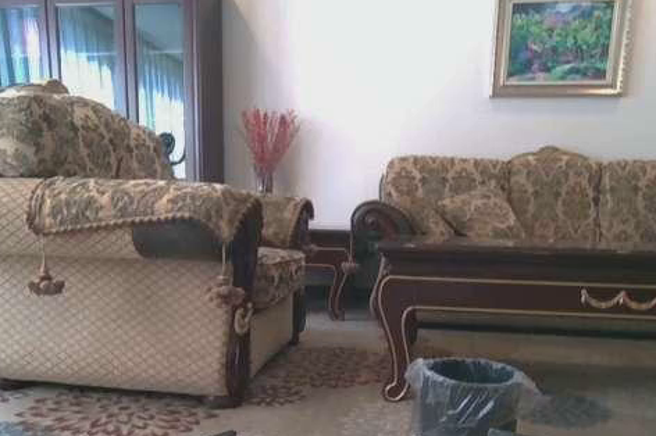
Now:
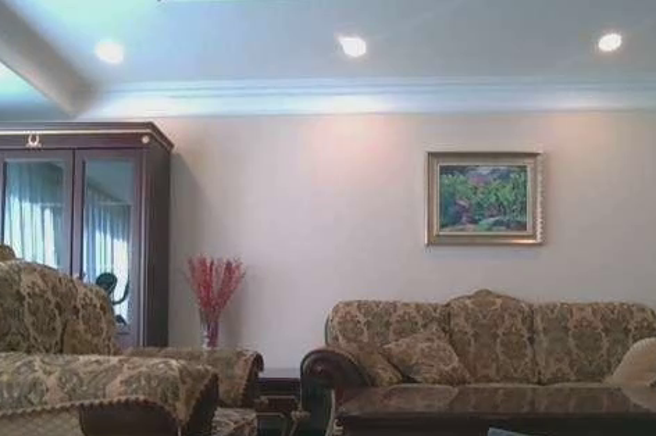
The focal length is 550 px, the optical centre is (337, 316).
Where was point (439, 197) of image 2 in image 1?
[509, 41]
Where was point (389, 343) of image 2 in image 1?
[444, 200]
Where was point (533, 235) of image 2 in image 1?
[612, 84]
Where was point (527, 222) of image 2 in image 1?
[607, 70]
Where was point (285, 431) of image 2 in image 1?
[335, 282]
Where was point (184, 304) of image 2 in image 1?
[239, 160]
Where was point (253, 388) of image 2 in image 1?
[302, 233]
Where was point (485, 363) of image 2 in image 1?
[544, 222]
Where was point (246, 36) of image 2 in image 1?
out of view
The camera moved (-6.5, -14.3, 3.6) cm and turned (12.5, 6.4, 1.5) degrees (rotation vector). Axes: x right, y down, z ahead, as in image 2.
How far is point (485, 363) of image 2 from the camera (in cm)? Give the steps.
Same point in image 1: (544, 222)
Lens distortion: small
Without the rotation = (544, 222) rotated by (-12.5, -6.4, -1.5) degrees = (473, 340)
Disparity in y = 340 - 363 = -23 px
Pixels from centre = 340 - 316 = 24 px
Depth = (focal length × move down - pixels from centre × move ahead) / disparity = (550 × (-14.3) - 24 × 3.6) / (-23) = (-7865 - 86.4) / (-23) = -7951.4 / (-23) = 345.7 cm
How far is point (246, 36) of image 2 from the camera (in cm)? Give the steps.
Same point in image 1: out of view, so can't triangulate
Estimated depth ≈ 328.9 cm
